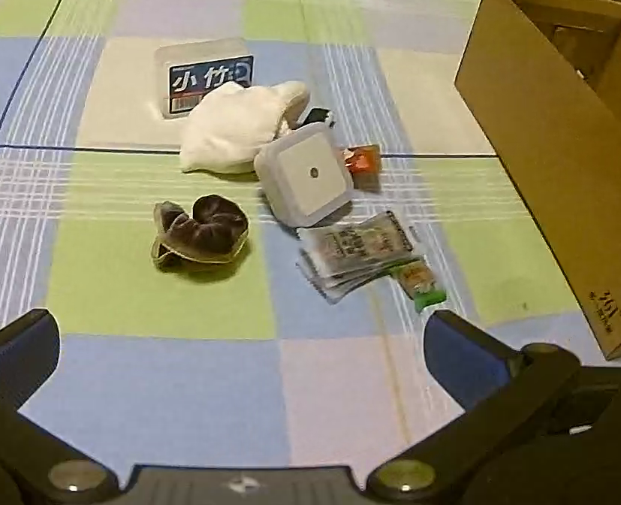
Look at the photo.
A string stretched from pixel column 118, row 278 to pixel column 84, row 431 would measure 4.4 inches.
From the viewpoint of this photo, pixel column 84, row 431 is 11.4 inches away.
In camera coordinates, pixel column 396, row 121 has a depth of 20.5 inches.
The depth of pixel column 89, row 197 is 15.7 inches.
